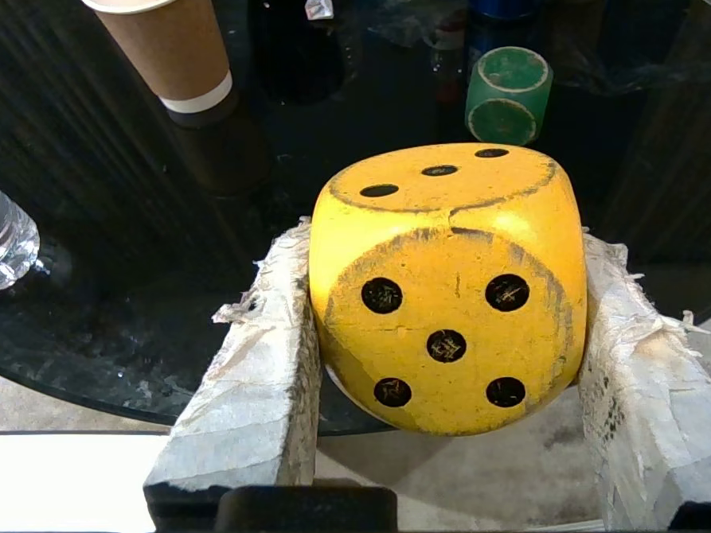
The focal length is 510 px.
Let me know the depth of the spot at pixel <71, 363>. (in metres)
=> Roughly 0.311 m.
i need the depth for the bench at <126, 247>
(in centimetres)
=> Roughly 34.9 cm.
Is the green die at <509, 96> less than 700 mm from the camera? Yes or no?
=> Yes.
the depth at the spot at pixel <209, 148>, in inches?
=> Roughly 15.2 in.
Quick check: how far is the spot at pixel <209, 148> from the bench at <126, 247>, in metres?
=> Roughly 0.094 m.
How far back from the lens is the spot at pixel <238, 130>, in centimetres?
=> Roughly 39.3 cm.
